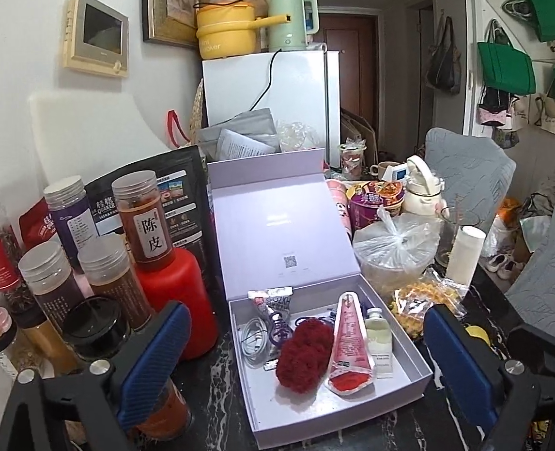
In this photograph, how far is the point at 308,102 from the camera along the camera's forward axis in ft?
3.390

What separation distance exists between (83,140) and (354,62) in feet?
12.544

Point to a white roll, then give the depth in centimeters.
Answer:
(466, 253), 43.2 centimeters

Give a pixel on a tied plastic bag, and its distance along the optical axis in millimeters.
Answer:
(395, 245), 463 millimeters

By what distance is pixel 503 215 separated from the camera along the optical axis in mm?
1602

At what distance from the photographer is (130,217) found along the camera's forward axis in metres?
0.324

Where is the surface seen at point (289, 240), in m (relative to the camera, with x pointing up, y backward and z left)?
(-0.025, -0.503, -0.021)

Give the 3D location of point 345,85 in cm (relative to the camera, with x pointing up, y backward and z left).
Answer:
(185.7, -357.5, -87.8)

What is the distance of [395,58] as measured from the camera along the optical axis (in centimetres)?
293.9

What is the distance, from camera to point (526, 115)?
1.518 metres

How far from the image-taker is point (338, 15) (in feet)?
10.236

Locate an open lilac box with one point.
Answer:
(408, 381)

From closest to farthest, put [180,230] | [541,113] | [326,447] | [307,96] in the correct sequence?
[326,447], [180,230], [307,96], [541,113]

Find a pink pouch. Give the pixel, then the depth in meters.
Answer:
(352,352), 0.364 meters

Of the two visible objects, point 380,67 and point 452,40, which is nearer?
point 452,40

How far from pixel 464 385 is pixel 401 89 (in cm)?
362.6

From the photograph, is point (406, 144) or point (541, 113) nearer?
point (541, 113)

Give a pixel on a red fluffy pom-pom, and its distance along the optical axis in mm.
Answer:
(303, 352), 346 mm

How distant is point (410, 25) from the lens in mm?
2433

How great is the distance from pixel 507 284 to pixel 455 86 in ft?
4.688

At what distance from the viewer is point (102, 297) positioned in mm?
270

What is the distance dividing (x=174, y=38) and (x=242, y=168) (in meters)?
0.599

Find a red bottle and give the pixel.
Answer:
(177,294)
